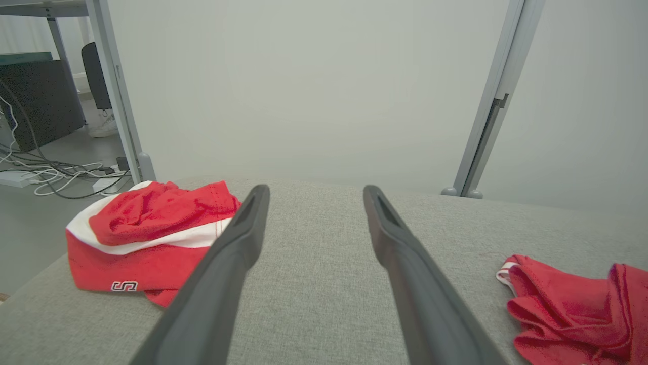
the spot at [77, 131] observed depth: 159.5 centimeters.
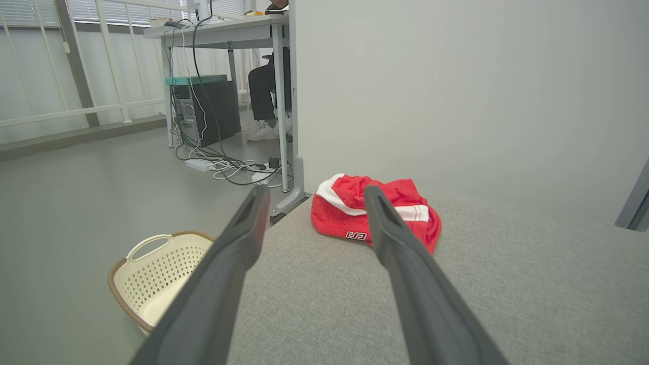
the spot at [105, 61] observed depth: 208.7 centimeters.
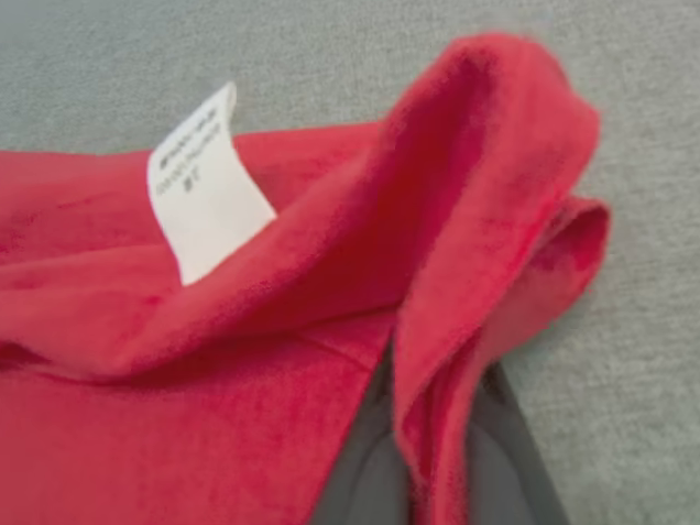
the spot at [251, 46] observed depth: 18.8 centimeters.
